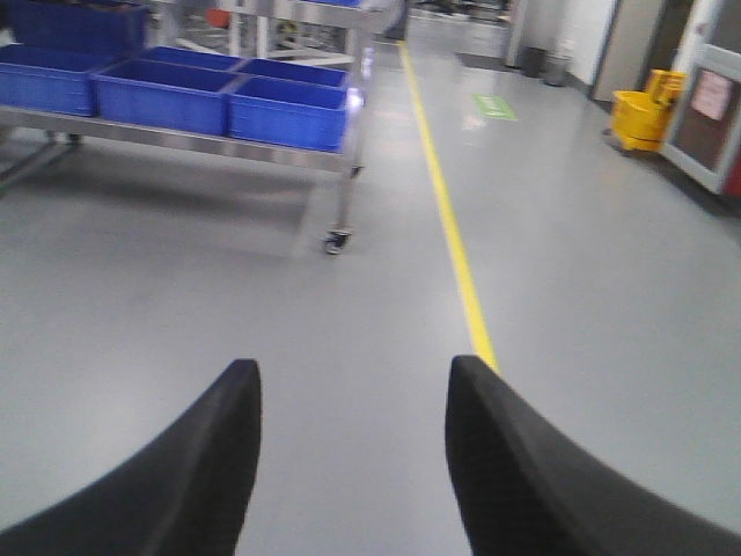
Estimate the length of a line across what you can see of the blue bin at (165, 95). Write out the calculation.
Actual span ≈ 46.2 cm
Endpoints: (96, 85), (226, 104)
Apparent span = sqrt((226 - 96)^2 + (104 - 85)^2) = 131 px
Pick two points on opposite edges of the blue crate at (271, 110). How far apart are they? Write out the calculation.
Actual span ≈ 42.0 cm
Endpoints: (229, 104), (345, 122)
Apparent span = sqrt((345 - 229)^2 + (122 - 104)^2) = 117 px
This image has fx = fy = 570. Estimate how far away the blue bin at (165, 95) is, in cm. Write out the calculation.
Distance = focal length * actual span / apparent span = 570 * 46.2 / 131 = 201.0 cm
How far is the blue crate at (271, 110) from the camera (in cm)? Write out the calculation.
Distance = focal length * actual span / apparent span = 570 * 42.0 / 117 = 204.6 cm
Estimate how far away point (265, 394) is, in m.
1.519
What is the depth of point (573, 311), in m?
2.080
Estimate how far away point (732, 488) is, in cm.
143.8
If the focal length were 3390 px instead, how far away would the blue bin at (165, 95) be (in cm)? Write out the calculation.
Distance = focal length * actual span / apparent span = 3390 * 46.2 / 131 = 1195.6 cm
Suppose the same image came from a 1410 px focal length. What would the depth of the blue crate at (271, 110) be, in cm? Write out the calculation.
Distance = focal length * actual span / apparent span = 1410 * 42.0 / 117 = 506.2 cm
